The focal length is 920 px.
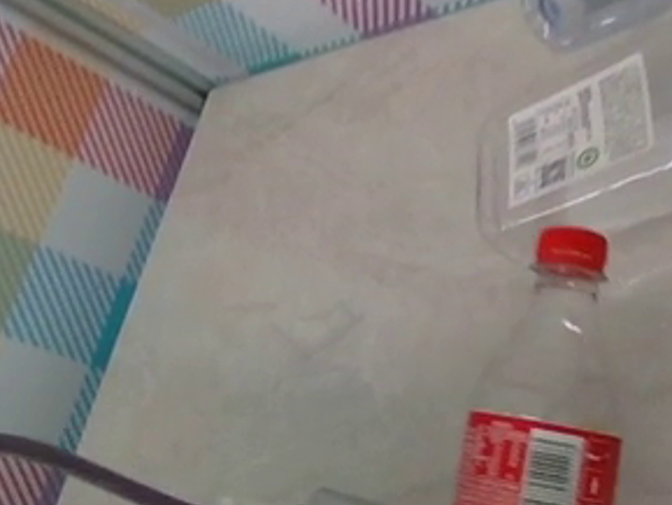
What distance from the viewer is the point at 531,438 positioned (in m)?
0.333

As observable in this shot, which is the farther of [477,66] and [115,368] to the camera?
[115,368]

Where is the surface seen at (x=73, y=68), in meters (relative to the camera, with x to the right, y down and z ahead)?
(-0.245, -0.175, 0.895)

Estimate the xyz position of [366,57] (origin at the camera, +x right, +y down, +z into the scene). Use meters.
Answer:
(0.025, -0.156, 0.725)

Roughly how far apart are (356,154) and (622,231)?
260 millimetres

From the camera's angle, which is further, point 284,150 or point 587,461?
point 284,150

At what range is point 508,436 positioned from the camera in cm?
33.7

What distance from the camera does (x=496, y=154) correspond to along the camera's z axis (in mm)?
484

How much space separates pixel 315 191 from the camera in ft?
2.299

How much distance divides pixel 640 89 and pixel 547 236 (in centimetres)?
10.9

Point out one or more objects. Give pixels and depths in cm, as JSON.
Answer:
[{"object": "red-label bottle", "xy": [524, 489], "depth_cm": 32.8}]

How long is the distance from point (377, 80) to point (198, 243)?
219mm

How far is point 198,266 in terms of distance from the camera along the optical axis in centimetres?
78.8

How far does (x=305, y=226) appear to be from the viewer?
27.16 inches

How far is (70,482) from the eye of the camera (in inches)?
31.17

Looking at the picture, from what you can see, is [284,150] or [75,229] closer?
[284,150]

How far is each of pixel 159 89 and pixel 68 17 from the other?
0.365 feet

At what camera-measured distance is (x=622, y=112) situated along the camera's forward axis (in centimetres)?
42.9
